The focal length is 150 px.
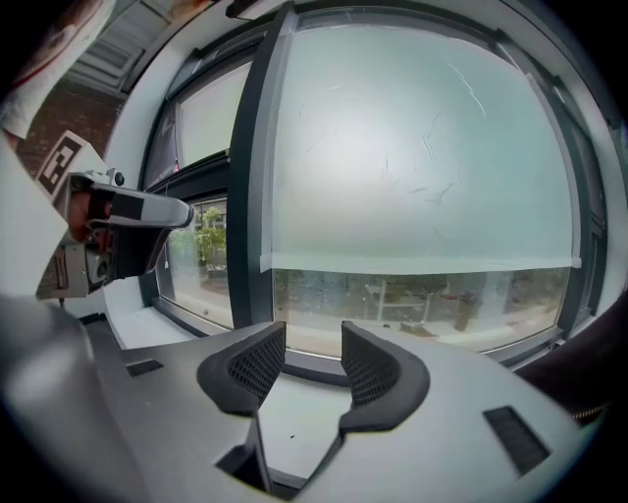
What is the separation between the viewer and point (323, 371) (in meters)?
0.384

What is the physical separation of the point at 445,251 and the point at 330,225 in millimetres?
362

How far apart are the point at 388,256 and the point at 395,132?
0.380 meters

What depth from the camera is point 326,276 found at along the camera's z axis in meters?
0.453

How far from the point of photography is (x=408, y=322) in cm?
40.9

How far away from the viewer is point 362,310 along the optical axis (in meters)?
0.440

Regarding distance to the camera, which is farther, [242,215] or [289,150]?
[289,150]

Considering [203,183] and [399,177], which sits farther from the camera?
[203,183]

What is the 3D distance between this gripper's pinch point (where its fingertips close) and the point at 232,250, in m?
0.346

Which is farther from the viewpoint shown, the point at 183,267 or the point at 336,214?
the point at 183,267

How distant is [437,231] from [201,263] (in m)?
0.934

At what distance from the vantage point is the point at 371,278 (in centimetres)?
42.4

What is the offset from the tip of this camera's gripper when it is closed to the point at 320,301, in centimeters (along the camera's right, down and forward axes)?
(3.3, 12.4, 36.0)

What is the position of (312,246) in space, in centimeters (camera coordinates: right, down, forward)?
(0.1, -0.2, 44.6)

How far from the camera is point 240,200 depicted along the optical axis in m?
0.361

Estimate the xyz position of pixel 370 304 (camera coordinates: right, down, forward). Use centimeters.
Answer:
(18.3, 18.1, 43.3)

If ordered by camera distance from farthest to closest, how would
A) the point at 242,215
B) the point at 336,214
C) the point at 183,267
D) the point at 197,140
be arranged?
the point at 183,267
the point at 197,140
the point at 336,214
the point at 242,215

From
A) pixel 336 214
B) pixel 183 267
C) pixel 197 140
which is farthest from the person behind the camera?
pixel 183 267

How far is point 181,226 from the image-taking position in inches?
5.44

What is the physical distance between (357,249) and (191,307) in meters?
0.896

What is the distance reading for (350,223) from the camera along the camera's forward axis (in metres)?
0.413

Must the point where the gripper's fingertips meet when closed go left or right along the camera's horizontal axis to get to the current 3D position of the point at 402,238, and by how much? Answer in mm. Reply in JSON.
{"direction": "right", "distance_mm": 265}

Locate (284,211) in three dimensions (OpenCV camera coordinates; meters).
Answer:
(-0.088, -0.110, 0.452)

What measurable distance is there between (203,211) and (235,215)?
353mm

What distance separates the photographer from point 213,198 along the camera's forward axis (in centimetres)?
49.8

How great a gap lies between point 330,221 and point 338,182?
4.62 inches

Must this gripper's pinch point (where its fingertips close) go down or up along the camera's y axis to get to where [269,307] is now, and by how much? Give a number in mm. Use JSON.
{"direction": "down", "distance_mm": 143}
